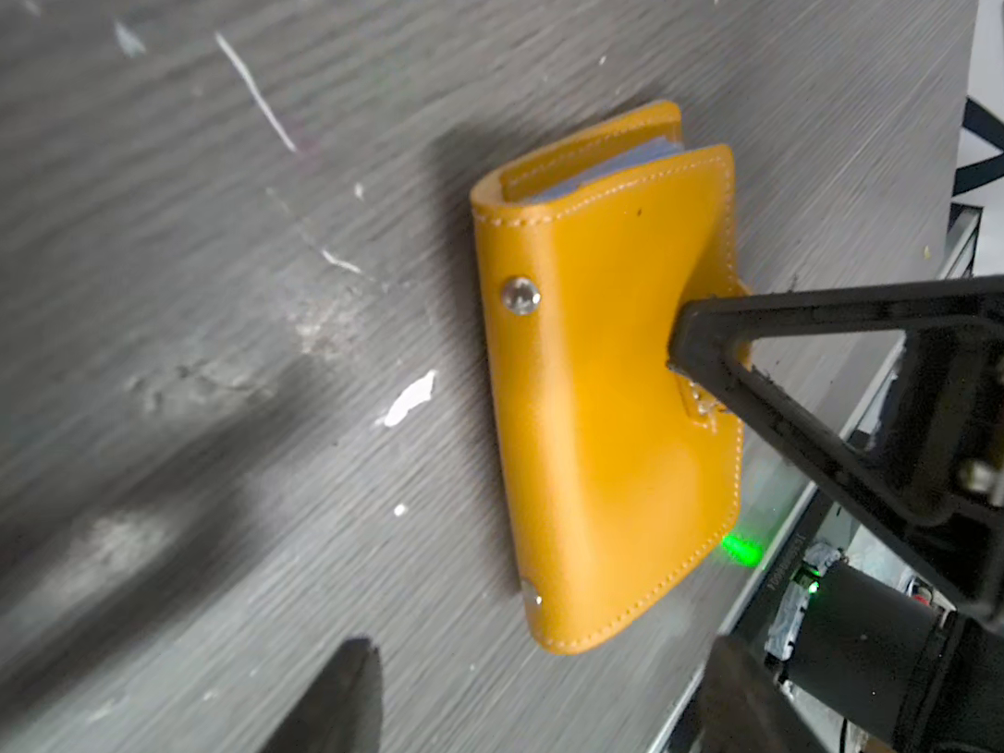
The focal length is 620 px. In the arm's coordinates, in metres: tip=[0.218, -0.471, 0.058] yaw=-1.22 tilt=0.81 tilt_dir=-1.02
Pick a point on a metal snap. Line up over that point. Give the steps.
Metal snap: at (521, 295)
Where the gripper would land: (372, 549)
Offset right in the image ~ 0.024 m
Offset up in the image ~ 0.046 m
Image right, in the arm's axes = (cos(yaw), sin(yaw)) = (cos(-1.22), sin(-1.22)) = (0.344, -0.939)
Image up, in the arm's axes = (-sin(yaw), cos(yaw)) = (0.939, 0.344)
Move = offset right * image right + offset up * image up = 0.024 * (0.344, -0.939) + 0.046 * (0.939, 0.344) = (0.051, -0.007) m
New position = tip + move = (0.218, -0.471) + (0.051, -0.007) = (0.269, -0.478) m
Distance to move = sqrt(0.051**2 + (-0.007)**2) = 0.051 m
Lined up to begin with (within 0.02 m)? 0.051 >= 0.02, so no
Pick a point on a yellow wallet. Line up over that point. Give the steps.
Yellow wallet: at (607, 387)
Where the gripper would land: (372, 549)
Offset right in the image ~ 0.046 m
Offset up in the image ~ 0.024 m
Image right, in the arm's axes = (cos(yaw), sin(yaw)) = (cos(-1.22), sin(-1.22)) = (0.344, -0.939)
Image up, in the arm's axes = (-sin(yaw), cos(yaw)) = (0.939, 0.344)
Move = offset right * image right + offset up * image up = 0.046 * (0.344, -0.939) + 0.024 * (0.939, 0.344) = (0.038, -0.035) m
New position = tip + move = (0.218, -0.471) + (0.038, -0.035) = (0.256, -0.506) m
Distance to move = sqrt(0.038**2 + (-0.035)**2) = 0.052 m
Lined up to begin with (within 0.02 m)? 0.052 >= 0.02, so no
